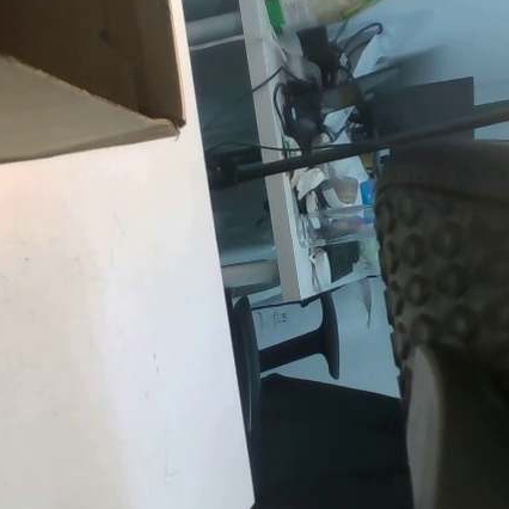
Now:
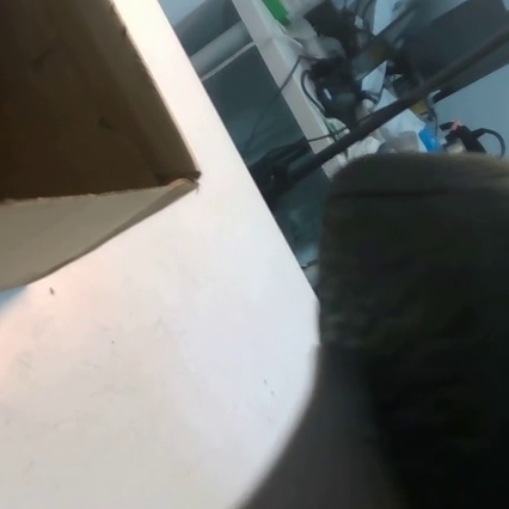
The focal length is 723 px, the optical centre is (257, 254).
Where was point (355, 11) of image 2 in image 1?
[343, 48]
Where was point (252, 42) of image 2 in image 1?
[242, 35]
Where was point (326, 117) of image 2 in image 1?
[285, 134]
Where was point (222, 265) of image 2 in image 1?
[152, 229]
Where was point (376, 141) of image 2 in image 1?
[322, 175]
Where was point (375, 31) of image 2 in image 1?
[355, 74]
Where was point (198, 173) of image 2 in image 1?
[183, 123]
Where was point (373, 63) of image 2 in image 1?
[341, 104]
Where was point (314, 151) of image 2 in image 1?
[264, 160]
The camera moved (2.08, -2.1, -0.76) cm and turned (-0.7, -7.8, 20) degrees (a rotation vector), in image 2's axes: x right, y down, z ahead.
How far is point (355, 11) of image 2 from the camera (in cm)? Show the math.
Same point in image 1: (343, 48)
Lens distortion: small
With the camera's turn undone = (343, 48) rotated by (0.7, 7.8, -20) degrees = (364, 0)
Parallax in y = 0 − 11 = -11 px
Pixels from centre = 0 − 254 = -254 px
Depth = (focal length × move down − pixels from centre × move ahead) ÷ parallax = (723 × (-2.1) − (-254) × (-0.76)) ÷ (-11) = (-1518.3 − 193.04) ÷ (-11) = -1711.34 ÷ (-11) = 155.6 cm
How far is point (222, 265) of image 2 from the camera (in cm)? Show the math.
Same point in image 1: (152, 229)
Lens distortion: small
With the camera's turn undone = (152, 229) rotated by (0.7, 7.8, -20) degrees = (245, 241)
Parallax in y = 241 − 265 = -24 px
Pixels from centre = 241 − 254 = -13 px
Depth = (focal length × move down − pixels from centre × move ahead) ÷ parallax = (723 × (-2.1) − (-13) × (-0.76)) ÷ (-24) = (-1518.3 − 9.88) ÷ (-24) = -1528.18 ÷ (-24) = 63.7 cm
